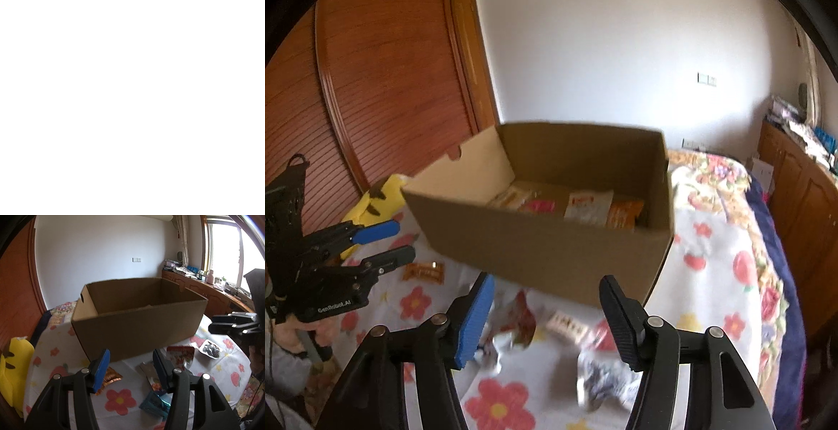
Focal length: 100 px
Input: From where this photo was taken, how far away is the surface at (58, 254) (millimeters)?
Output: ~1072 millimeters
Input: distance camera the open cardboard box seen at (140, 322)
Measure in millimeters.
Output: ~161 millimeters
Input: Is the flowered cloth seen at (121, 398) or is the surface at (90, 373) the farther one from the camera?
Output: the flowered cloth seen at (121, 398)
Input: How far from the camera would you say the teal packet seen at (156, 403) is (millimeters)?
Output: ~129 millimeters
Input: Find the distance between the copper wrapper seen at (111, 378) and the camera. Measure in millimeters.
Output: ~167 millimeters
